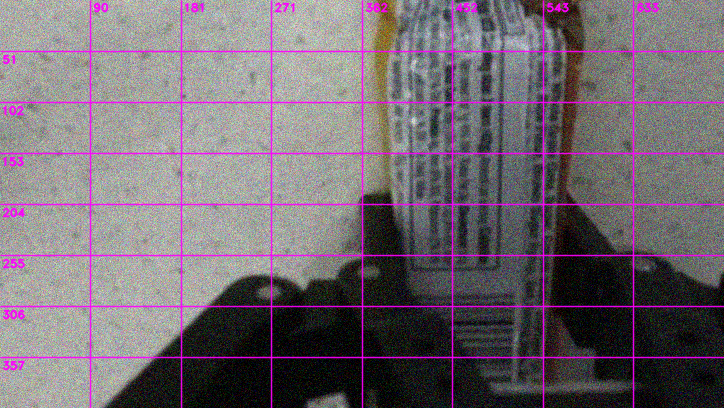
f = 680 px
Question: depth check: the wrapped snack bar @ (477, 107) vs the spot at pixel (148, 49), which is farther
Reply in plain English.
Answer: Of the wrapped snack bar @ (477, 107) and the spot at pixel (148, 49), the one with the larger depth is the spot at pixel (148, 49).

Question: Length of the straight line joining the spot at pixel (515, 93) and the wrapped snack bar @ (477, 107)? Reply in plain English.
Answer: The spot at pixel (515, 93) and the wrapped snack bar @ (477, 107) are 7 mm apart.

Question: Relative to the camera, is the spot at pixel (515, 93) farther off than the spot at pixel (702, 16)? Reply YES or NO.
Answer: NO

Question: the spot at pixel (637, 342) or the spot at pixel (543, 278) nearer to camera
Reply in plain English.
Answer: Between the spot at pixel (637, 342) and the spot at pixel (543, 278), the lens is nearest to the spot at pixel (637, 342).

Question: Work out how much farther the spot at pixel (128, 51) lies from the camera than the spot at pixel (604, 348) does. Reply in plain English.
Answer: The spot at pixel (128, 51) is farther from the camera than the spot at pixel (604, 348) by 35 mm.

